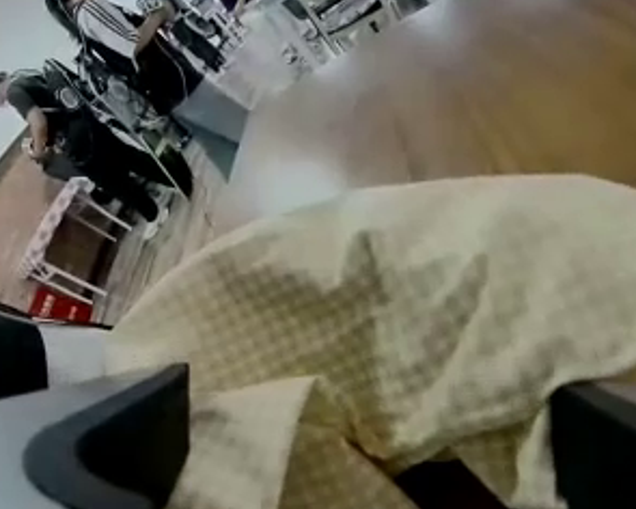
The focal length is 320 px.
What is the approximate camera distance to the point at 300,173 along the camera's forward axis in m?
0.307

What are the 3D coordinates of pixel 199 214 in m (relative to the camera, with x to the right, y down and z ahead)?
(-0.900, -0.291, 2.431)

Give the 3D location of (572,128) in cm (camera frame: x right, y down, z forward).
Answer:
(15.5, -7.6, 15.5)

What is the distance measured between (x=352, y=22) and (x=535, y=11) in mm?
1441

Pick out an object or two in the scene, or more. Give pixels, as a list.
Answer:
- cloth (555, 296)

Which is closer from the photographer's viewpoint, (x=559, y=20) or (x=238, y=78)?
(x=559, y=20)

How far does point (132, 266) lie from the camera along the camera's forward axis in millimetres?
2854

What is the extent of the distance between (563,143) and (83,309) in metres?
3.910

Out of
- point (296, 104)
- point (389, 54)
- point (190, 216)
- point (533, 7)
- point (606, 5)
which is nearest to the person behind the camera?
point (606, 5)

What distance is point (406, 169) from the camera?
0.224 meters

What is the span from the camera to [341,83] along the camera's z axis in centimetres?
35.6

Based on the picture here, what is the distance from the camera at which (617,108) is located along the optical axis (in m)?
0.139

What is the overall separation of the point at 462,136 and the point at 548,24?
0.154m

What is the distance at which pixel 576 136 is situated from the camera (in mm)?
151

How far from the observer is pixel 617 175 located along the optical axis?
128mm

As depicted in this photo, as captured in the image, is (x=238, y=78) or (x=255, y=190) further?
(x=238, y=78)

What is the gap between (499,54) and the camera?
221mm

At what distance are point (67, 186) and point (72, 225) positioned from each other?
2.117ft
